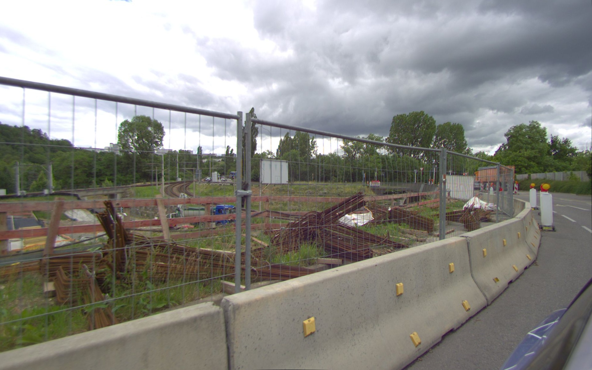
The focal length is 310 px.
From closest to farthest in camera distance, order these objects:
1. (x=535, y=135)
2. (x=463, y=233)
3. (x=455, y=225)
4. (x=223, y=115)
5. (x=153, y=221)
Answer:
(x=223, y=115), (x=463, y=233), (x=455, y=225), (x=153, y=221), (x=535, y=135)

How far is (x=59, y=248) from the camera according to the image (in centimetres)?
3204

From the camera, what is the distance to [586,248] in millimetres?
7101

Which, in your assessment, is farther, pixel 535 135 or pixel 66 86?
pixel 535 135

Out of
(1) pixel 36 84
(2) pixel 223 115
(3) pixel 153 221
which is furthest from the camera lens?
(3) pixel 153 221

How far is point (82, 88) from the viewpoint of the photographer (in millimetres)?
1751

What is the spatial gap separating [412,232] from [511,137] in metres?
77.5

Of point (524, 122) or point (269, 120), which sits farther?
point (524, 122)

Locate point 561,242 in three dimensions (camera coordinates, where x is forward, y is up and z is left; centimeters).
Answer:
(783, -150, -691)

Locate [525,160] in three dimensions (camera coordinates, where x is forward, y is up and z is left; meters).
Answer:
(61.91, 4.13, -47.21)

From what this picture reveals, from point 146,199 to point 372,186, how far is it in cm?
5803

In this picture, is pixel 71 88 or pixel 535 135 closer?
pixel 71 88

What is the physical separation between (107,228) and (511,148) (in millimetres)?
80567

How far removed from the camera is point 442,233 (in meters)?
8.99

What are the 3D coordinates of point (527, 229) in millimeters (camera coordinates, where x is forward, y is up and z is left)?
(6509, -980, -5005)

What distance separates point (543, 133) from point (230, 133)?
276ft

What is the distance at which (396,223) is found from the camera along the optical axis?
10.1m

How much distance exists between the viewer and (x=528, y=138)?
63.2 m

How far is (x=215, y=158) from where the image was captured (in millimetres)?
2338

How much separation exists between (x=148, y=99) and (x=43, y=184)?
100970mm

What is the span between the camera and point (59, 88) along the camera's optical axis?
5.50ft

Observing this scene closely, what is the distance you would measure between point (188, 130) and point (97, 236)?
5615 millimetres

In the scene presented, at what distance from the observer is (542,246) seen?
7.17m
